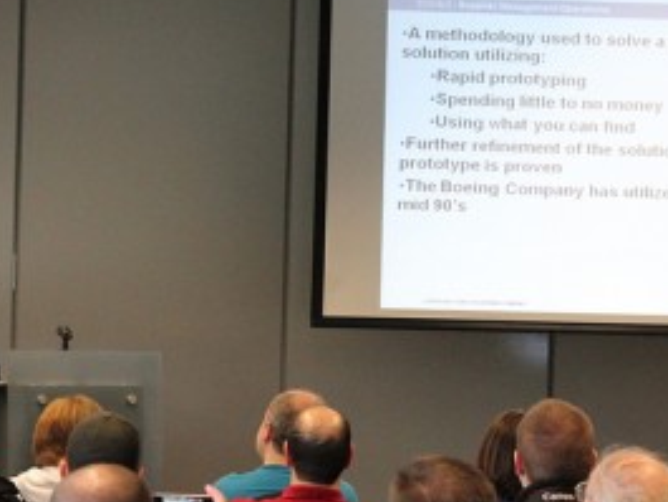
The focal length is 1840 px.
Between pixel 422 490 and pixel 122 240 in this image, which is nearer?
pixel 422 490

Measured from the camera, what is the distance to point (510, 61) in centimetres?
766

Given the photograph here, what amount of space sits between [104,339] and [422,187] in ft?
5.29

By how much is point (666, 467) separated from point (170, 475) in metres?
4.63

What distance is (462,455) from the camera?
8.27m

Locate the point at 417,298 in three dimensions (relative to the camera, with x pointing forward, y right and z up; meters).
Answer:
(7.64, 0.35, -0.20)

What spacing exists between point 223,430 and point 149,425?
6.07 ft

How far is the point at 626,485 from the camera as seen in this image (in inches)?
147

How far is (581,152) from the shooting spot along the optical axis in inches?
303

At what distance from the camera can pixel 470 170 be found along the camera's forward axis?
767 cm

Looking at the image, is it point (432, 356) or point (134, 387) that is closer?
point (134, 387)

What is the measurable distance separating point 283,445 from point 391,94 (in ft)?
9.17

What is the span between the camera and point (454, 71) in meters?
7.64

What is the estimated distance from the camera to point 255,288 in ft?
27.0

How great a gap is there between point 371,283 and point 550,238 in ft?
2.54

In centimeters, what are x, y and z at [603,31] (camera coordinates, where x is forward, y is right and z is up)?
(769, 112, 91)

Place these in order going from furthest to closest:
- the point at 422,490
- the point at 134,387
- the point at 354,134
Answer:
1. the point at 354,134
2. the point at 134,387
3. the point at 422,490

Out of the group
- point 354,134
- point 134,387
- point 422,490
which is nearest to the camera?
point 422,490

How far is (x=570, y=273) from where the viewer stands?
7.71 metres

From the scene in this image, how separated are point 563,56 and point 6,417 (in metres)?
2.74

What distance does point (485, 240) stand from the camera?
7.67 metres

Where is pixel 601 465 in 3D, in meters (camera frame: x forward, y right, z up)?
(3.87, 0.56, -0.45)
